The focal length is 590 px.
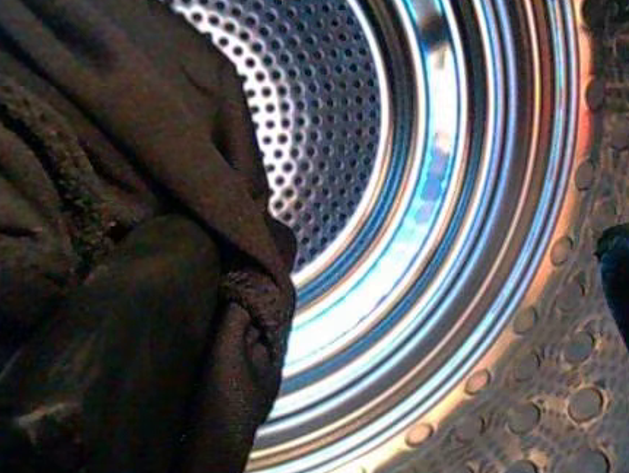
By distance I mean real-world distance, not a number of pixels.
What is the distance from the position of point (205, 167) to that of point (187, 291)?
2.3cm

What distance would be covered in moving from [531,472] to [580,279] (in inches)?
5.68

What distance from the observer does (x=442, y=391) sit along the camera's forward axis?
1.550 feet

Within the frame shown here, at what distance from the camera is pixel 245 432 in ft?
0.288

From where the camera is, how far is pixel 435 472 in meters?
0.421

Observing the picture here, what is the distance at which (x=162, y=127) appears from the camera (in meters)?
0.093

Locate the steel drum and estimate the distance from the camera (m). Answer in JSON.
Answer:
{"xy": [469, 263], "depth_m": 0.502}

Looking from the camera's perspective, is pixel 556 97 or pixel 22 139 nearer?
pixel 22 139

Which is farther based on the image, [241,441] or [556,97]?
[556,97]

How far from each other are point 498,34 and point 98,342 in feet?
1.554

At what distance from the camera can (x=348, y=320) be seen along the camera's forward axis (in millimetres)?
524

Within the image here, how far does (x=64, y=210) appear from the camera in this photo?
0.270 ft

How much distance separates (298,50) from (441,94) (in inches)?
5.08

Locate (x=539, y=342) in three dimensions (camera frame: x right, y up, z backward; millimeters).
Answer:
(166, -78, -433)

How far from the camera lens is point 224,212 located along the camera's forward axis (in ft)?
0.318

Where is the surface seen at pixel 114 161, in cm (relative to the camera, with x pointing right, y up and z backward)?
(-3.0, 1.1, -9.0)

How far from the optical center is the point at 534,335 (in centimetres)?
44.1
